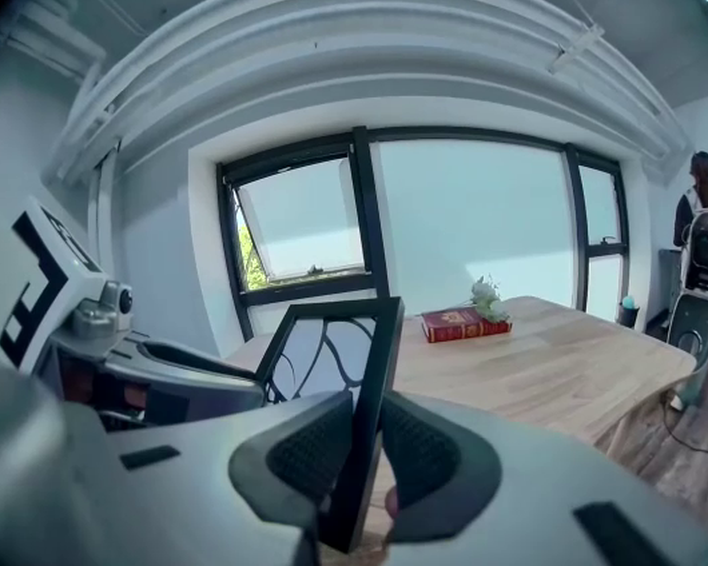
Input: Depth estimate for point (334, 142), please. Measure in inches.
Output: 41.3 inches
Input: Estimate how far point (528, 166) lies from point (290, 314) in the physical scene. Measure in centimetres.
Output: 180.4 centimetres
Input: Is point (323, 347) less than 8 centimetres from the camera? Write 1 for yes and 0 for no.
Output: 0
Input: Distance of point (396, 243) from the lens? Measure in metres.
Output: 1.192 metres
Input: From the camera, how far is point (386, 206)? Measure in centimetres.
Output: 116.0 centimetres
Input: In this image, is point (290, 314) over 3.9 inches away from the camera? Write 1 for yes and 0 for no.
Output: 1
